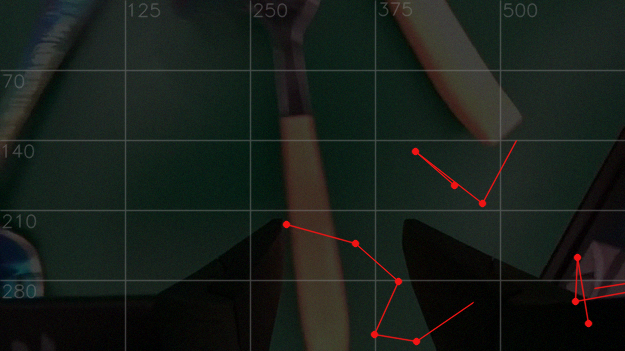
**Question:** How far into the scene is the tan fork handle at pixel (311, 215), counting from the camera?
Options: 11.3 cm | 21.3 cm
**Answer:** 11.3 cm

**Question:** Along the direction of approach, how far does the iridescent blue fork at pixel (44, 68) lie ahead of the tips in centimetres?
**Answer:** 0.7 cm

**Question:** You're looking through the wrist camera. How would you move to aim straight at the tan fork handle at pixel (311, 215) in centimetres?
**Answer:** 1.2 cm to the left and 0.4 cm up

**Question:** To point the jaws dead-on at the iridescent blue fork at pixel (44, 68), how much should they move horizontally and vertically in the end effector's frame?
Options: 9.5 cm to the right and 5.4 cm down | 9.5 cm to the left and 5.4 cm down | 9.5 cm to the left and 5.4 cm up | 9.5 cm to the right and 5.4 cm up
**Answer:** 9.5 cm to the left and 5.4 cm up

